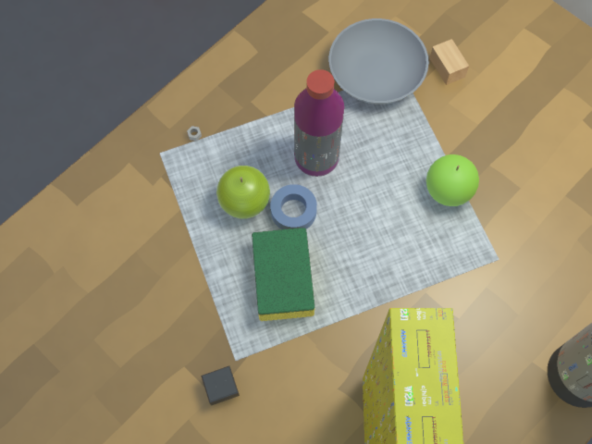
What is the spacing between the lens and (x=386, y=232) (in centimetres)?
98.5

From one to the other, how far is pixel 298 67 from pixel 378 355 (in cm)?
48.6

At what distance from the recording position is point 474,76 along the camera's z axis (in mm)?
1072

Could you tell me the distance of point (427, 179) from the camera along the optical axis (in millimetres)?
973

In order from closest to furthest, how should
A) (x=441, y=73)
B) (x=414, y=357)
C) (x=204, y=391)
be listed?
(x=414, y=357) < (x=204, y=391) < (x=441, y=73)

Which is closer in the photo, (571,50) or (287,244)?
(287,244)

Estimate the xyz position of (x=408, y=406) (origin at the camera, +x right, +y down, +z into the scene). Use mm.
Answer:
(87, 143, 616)

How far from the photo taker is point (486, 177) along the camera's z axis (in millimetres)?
1015

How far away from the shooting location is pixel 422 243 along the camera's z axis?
3.212 feet

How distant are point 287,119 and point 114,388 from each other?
0.404 metres

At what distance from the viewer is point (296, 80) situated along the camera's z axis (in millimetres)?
1070

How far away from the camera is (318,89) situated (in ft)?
2.810

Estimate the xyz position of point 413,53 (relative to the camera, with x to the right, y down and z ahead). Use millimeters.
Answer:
(157, -227, 1066)

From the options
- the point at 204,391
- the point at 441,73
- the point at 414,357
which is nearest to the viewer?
the point at 414,357

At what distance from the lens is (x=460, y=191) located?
952 millimetres

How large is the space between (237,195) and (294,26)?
29.8 cm

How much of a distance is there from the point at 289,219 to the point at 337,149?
0.340 ft

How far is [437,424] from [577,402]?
348mm

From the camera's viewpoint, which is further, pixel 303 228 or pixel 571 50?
pixel 571 50

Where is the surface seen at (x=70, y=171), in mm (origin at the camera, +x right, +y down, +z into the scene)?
(-290, -65, 1019)

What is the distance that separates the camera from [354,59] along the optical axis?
3.531 ft

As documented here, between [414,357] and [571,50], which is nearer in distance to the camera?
[414,357]

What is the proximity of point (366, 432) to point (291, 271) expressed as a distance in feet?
0.660
